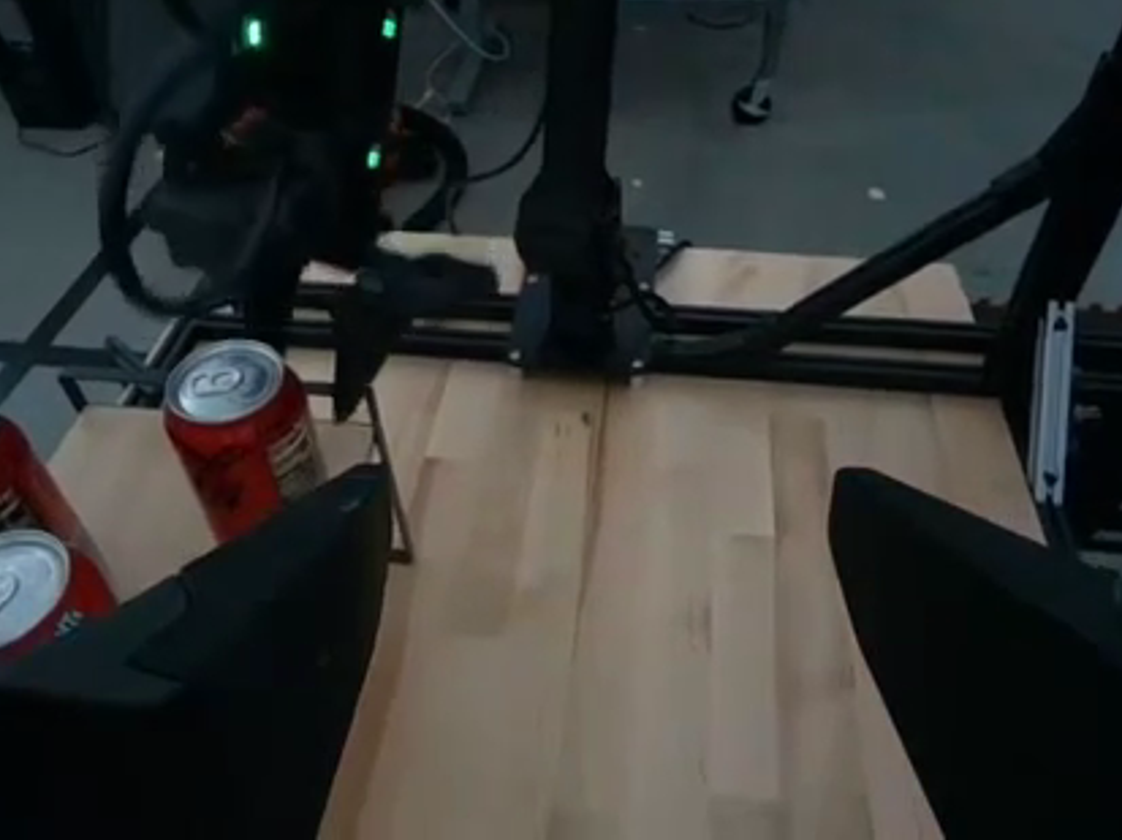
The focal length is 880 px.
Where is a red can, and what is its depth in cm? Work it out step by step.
Location: (240, 428)
Edge pixels: (183, 459), (306, 401)
Span in pixels = √((306 - 183)² + (459 - 401)²) = 136 px
Physical span ≈ 6.3 cm
Distance = focal length · physical span / span in pixels = 880 · 6.3 / 136 = 40.8 cm
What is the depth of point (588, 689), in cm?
57.0
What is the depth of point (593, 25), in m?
0.603
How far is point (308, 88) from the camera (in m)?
0.369
